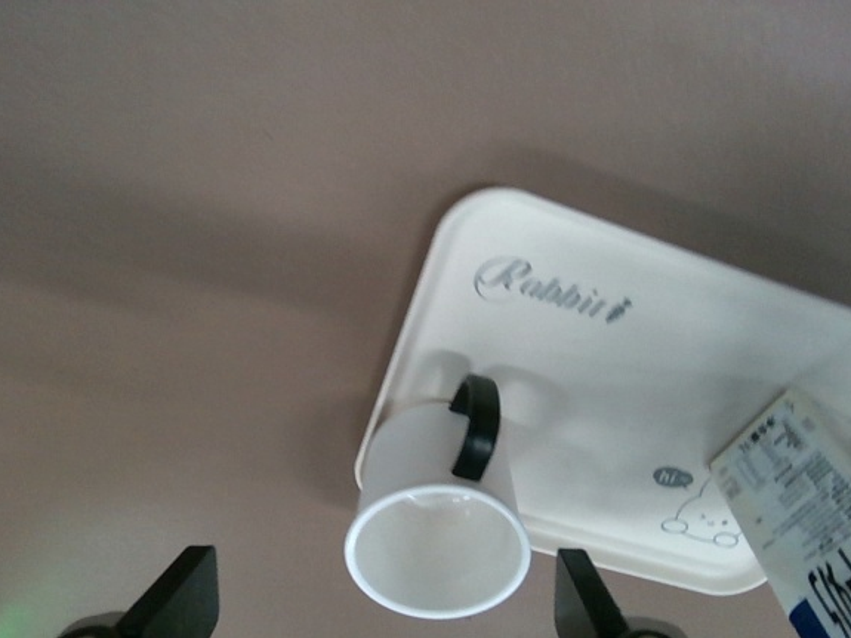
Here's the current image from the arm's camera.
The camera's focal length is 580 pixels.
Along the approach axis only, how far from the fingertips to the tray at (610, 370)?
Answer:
17.8cm
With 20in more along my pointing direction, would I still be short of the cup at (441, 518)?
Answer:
no
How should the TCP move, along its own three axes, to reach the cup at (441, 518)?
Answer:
right by 2.3cm; down by 5.6cm; forward by 19.8cm
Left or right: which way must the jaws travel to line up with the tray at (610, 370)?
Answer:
right
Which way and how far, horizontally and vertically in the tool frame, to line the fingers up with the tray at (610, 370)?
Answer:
right by 12.1cm; up by 4.1cm
